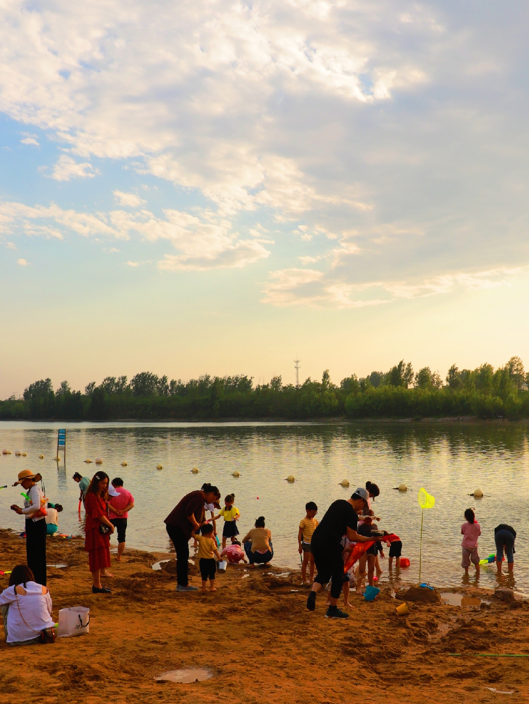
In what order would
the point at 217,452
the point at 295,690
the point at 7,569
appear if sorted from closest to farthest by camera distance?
the point at 295,690 → the point at 7,569 → the point at 217,452

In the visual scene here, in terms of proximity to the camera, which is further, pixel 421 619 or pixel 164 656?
pixel 421 619

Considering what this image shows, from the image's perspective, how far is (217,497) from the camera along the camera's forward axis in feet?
36.2

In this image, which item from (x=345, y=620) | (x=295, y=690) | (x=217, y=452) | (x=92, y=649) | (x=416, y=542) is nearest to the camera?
(x=295, y=690)

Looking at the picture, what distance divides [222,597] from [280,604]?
51.1 inches

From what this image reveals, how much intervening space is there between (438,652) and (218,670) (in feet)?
10.6

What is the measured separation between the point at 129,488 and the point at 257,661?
24017mm

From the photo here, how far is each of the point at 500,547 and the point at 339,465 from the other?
2787cm

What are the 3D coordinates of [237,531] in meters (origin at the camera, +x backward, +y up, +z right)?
(-16.55, -5.04, -0.75)

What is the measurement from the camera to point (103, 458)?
48.3 meters

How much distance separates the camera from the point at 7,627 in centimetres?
811

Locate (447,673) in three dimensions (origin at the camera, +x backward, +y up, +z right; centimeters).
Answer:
(-735, -417, 236)

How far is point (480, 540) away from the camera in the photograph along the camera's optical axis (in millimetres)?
18099

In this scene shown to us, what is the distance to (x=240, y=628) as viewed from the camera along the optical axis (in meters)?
9.02

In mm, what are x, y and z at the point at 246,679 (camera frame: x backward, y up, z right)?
(-6910, -3904, -212)

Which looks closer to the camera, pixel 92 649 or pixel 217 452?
pixel 92 649

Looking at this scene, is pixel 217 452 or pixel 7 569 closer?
pixel 7 569

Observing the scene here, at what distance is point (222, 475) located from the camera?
119ft

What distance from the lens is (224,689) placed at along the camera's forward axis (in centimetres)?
657

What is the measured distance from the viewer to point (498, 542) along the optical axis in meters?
14.3

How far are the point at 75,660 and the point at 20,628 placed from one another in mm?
1184

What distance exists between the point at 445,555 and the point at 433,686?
10047mm

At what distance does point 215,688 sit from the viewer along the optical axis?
659cm
